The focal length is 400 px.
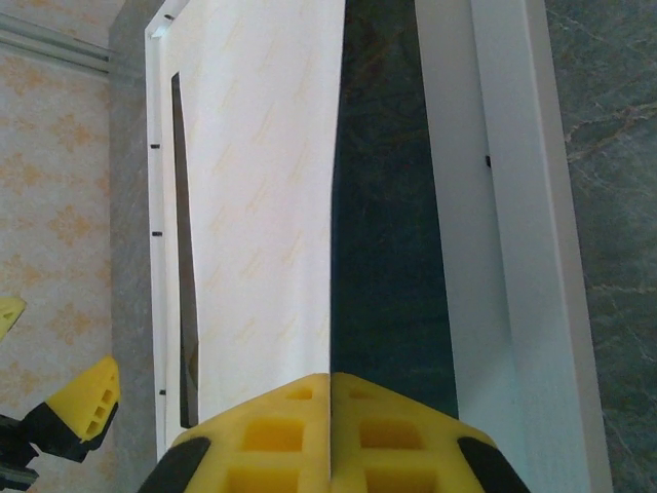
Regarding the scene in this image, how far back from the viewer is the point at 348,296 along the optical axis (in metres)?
0.223

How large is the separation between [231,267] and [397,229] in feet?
0.438

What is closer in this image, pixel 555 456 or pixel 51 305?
pixel 555 456

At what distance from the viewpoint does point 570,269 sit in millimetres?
136

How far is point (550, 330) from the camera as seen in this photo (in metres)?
0.136

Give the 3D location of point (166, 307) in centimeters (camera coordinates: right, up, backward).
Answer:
(-14.8, -5.7, -35.6)

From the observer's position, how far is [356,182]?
0.722ft

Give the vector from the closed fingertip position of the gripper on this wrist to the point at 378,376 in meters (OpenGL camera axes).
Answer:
(0.023, -0.034, -0.114)

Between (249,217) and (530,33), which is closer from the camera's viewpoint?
(530,33)

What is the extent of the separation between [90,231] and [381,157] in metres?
0.559

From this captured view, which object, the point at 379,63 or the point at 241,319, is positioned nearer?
the point at 379,63

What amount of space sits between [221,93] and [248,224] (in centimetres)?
10.6

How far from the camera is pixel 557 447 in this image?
0.136 m

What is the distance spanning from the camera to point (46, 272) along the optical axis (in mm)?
562

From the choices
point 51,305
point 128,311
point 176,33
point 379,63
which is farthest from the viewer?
point 51,305

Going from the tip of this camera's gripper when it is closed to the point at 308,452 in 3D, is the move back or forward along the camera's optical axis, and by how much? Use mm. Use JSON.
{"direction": "back", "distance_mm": 33}

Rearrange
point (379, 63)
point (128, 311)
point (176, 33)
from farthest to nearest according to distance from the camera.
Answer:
1. point (128, 311)
2. point (176, 33)
3. point (379, 63)

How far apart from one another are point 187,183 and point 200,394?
0.170 m

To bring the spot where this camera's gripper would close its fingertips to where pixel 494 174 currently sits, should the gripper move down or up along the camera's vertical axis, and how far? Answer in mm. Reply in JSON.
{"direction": "up", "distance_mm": 62}

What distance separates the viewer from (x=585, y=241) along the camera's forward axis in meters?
0.141

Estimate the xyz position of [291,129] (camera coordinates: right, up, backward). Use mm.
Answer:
(-24, 66, -234)

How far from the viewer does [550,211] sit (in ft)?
0.453

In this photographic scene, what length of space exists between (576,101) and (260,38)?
19.8 centimetres

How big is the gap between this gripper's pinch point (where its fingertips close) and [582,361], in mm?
93

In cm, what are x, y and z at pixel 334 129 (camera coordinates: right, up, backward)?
(0.1, 6.0, -21.4)

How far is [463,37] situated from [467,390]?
15.3 cm

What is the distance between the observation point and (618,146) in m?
0.135
